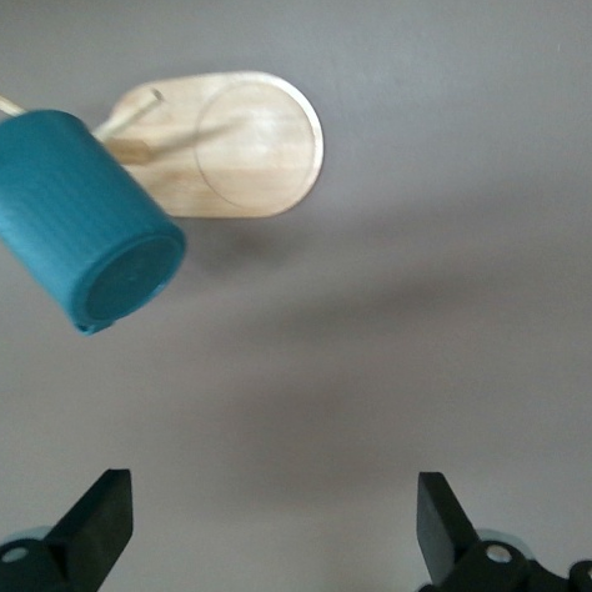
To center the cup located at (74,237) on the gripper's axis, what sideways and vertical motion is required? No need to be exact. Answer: left: 11 cm, then up: 9 cm
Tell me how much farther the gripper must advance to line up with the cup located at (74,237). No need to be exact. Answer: roughly 9 cm
